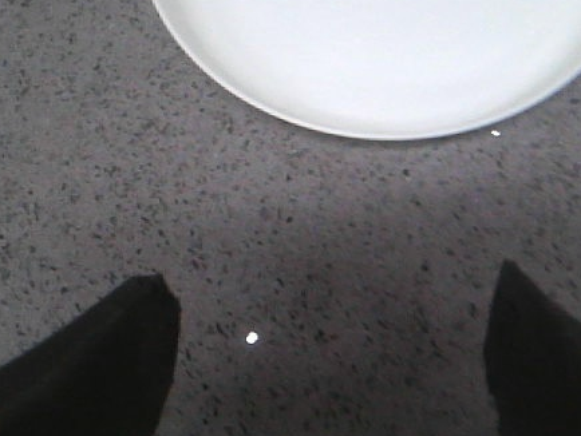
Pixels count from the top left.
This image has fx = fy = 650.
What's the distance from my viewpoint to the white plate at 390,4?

25 centimetres

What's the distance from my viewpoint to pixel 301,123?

22 centimetres

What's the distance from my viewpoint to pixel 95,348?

9 centimetres

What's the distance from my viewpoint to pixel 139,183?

24 centimetres

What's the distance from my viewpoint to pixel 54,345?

9 centimetres

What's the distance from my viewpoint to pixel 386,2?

25 centimetres

